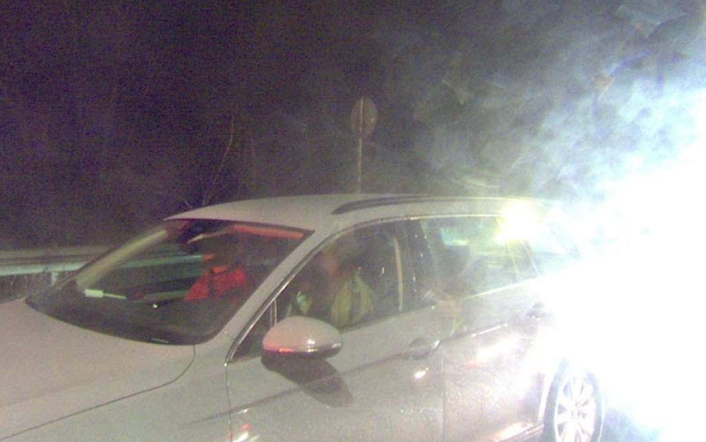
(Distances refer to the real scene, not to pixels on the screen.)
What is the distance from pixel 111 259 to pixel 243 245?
27.5 inches

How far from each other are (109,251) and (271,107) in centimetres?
1483

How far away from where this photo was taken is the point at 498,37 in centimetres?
2613

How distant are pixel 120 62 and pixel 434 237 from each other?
569 inches

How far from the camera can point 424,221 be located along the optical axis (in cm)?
329

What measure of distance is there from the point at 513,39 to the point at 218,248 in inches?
942

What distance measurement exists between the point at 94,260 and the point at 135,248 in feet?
0.72

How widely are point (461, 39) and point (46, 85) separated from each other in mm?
17595

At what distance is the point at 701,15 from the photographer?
191ft

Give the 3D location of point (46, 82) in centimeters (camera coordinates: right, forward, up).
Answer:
(-809, 1679, 349)

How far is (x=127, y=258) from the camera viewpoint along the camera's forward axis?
3.44 metres

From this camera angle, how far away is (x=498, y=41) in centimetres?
2629

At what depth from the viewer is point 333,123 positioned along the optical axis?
23.5 metres

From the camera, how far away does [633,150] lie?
31.4 m

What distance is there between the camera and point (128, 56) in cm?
1610

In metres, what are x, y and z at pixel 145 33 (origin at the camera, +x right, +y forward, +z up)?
(-5.13, 16.03, 4.45)

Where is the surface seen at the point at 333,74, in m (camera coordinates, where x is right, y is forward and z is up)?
(-0.71, 23.26, 4.85)

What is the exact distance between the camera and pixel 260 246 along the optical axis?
133 inches
